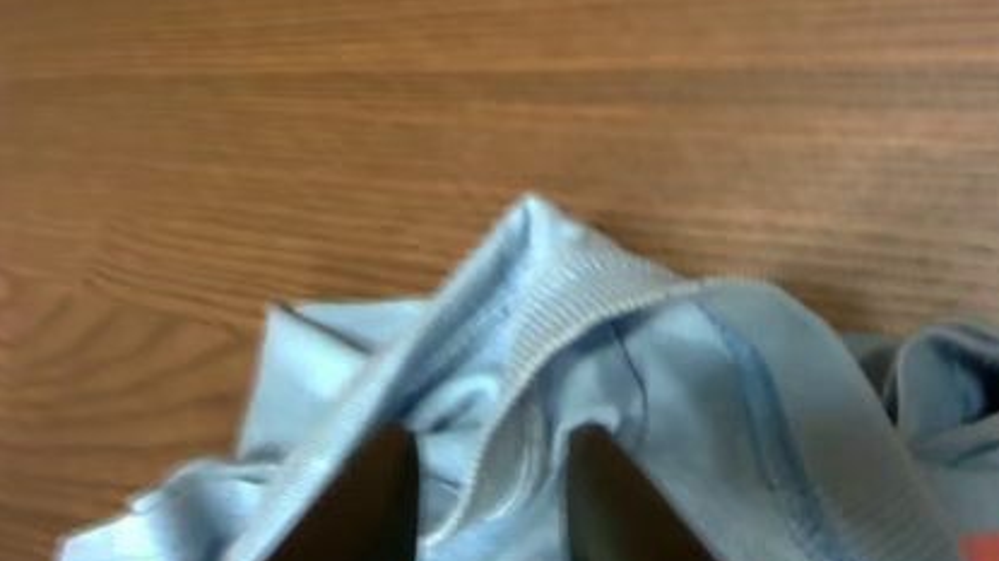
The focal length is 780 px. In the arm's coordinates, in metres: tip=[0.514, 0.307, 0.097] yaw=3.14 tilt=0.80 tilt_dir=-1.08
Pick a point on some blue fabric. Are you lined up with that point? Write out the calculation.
Blue fabric: at (836, 453)
Spot straight below the gripper: (684, 422)
Error right in the picture ≈ 0.036 m
Error up in the picture ≈ -0.001 m
Picture right, in the arm's axes = (cos(yaw), sin(yaw)) = (cos(3.14), sin(3.14)) = (-1.000, 0.002)
Picture up, in the arm's axes = (-sin(yaw), cos(yaw)) = (-0.002, -1.000)
Move = error right × picture right + error up × picture up = 0.036 × (-1.000, 0.002) + (-0.001) × (-0.002, -1.000) = (-0.036, 0.001) m
Target = tip + move = (0.514, 0.307) + (-0.036, 0.001) = (0.478, 0.308) m
Length of the move = √((-0.036)² + 0.001²) = 0.036 m
Lined up (within 0.02 m)? 0.036 ≥ 0.02, so no
